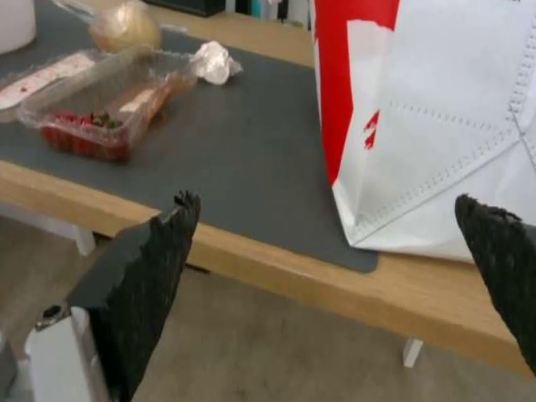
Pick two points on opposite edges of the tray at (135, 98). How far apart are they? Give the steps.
Actual size ≈ 17.1 cm
Edges: (47, 144), (191, 70)
Size in pixels = sqrt((191 - 47)^2 + (144 - 70)^2) = 162 px
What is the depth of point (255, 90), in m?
0.47
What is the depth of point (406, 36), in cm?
20.2
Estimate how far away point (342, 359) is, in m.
1.08
